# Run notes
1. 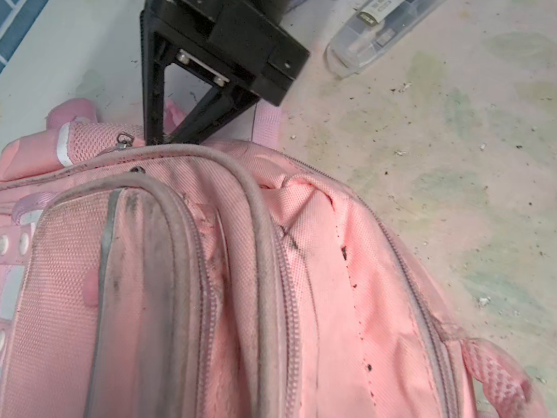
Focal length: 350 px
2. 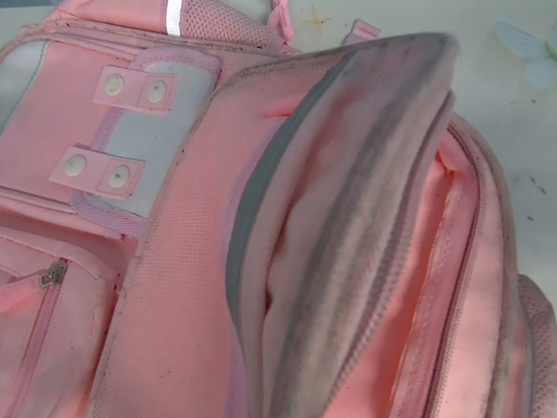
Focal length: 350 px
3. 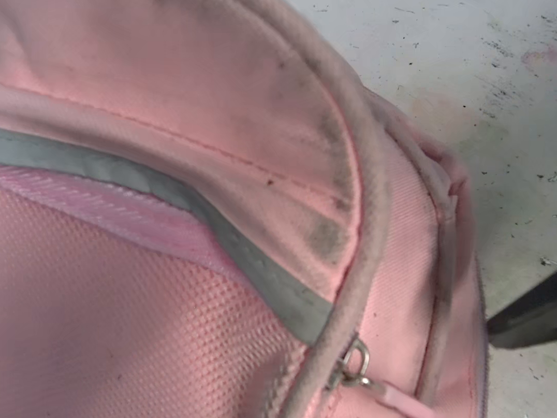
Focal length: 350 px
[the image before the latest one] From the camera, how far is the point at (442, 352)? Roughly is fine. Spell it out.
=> Thirteen centimetres.
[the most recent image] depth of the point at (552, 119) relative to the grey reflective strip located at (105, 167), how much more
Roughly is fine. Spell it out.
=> Seventeen centimetres.
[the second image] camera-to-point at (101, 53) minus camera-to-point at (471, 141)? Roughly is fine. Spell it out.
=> Eleven centimetres.
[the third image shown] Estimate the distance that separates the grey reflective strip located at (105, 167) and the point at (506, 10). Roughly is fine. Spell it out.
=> Thirty-six centimetres.
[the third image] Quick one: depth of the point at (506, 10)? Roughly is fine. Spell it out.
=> Thirty-two centimetres.
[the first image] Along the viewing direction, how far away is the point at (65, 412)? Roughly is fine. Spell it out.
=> Fourteen centimetres.
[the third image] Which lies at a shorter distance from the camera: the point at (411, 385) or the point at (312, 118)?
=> The point at (312, 118).
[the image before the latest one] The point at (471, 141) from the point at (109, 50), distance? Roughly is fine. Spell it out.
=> Twenty-six centimetres.
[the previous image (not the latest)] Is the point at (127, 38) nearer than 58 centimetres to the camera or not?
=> Yep.
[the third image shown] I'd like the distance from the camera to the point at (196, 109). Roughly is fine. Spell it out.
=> Nine centimetres.
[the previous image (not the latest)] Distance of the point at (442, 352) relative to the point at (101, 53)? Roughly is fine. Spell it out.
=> Thirty centimetres.
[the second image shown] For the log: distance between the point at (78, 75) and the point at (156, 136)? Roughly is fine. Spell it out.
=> Nine centimetres.
